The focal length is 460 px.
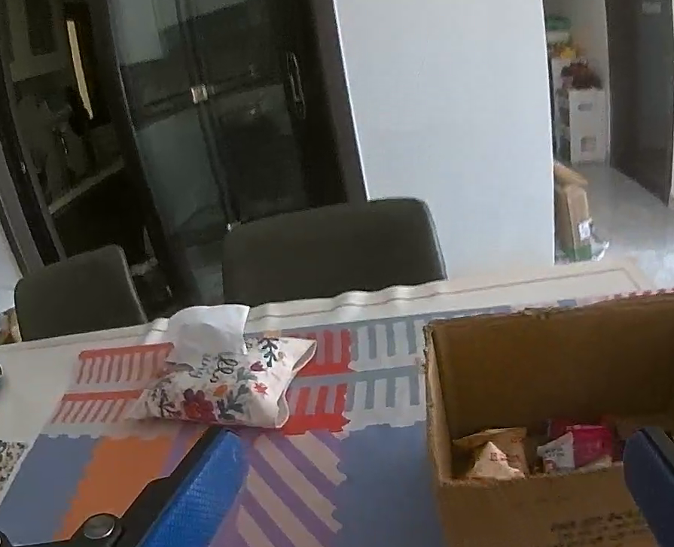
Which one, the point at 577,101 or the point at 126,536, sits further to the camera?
the point at 577,101

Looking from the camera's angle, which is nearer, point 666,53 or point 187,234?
point 187,234

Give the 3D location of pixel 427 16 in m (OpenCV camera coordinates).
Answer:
(0.218, -0.724, 1.137)

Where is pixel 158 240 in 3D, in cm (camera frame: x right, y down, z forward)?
(-68.1, -12.9, 166.4)

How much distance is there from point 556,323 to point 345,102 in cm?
111.4

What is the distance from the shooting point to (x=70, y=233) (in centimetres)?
203.2

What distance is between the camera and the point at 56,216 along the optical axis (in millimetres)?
1922

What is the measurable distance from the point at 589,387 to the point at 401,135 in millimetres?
1099

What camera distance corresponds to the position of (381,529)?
345 millimetres

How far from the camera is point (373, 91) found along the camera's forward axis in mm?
1259

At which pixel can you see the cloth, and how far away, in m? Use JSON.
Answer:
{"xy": [317, 539], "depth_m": 0.351}

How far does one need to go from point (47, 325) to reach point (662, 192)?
10.216 feet

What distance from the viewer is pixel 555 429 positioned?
13.82 inches

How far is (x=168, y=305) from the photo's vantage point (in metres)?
2.265

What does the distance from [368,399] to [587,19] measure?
3686mm

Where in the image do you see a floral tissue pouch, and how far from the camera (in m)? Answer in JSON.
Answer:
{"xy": [230, 385], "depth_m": 0.482}

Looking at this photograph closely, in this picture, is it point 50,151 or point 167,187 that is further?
point 50,151

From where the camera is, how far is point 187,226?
1666 mm

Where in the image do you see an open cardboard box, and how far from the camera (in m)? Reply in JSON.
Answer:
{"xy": [597, 510], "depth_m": 0.210}

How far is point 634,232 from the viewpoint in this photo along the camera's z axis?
6.800 ft
